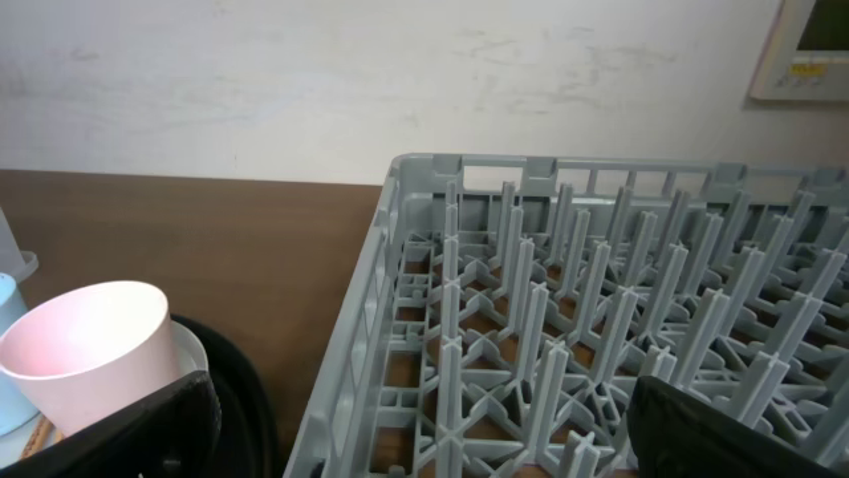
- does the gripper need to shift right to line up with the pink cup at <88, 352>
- no
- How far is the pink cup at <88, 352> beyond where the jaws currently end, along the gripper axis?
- 0.13 meters
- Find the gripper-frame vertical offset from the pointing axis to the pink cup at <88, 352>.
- 0.10 meters down
